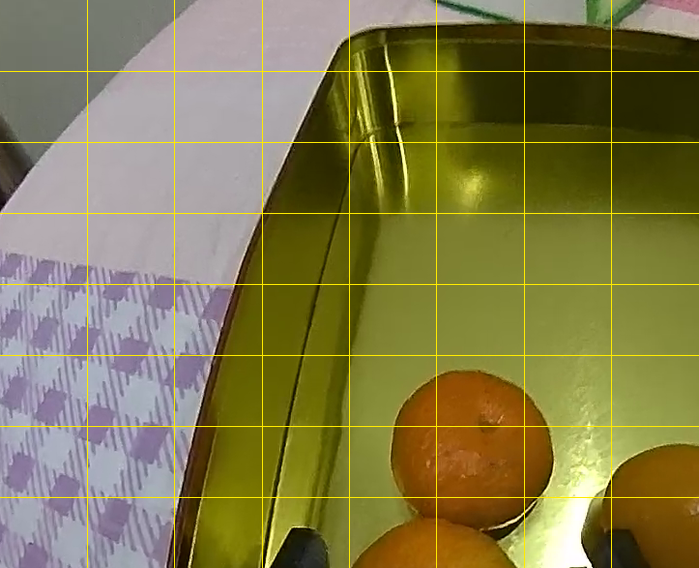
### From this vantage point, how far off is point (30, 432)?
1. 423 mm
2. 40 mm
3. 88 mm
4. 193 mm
4. 193 mm

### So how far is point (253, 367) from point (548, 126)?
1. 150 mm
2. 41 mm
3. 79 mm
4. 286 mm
1. 150 mm

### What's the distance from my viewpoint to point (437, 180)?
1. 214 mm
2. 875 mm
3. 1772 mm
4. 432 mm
1. 214 mm

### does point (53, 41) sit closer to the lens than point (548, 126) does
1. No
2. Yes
1. No

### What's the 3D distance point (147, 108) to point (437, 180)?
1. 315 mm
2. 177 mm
2. 177 mm

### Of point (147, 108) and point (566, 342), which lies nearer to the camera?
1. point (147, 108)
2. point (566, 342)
2. point (566, 342)

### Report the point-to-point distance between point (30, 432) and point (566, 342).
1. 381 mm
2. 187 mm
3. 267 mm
2. 187 mm

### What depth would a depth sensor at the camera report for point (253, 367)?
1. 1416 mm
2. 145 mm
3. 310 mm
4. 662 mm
2. 145 mm

